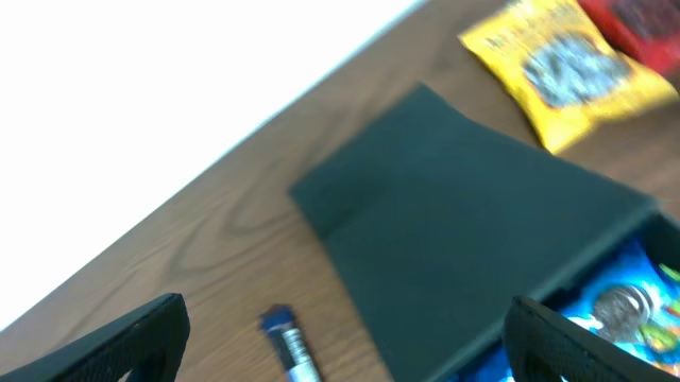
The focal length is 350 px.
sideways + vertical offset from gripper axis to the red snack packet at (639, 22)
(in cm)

Right: 27.3 cm; up: 7.3 cm

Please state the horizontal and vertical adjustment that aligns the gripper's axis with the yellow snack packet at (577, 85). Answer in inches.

Right: 8.4 in; up: 0.9 in

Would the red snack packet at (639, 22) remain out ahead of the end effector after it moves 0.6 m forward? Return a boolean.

False

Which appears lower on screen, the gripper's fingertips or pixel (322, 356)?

Pixel (322, 356)

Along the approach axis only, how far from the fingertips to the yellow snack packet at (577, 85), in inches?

About 9.8 in

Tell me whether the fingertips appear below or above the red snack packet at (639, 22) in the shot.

Below

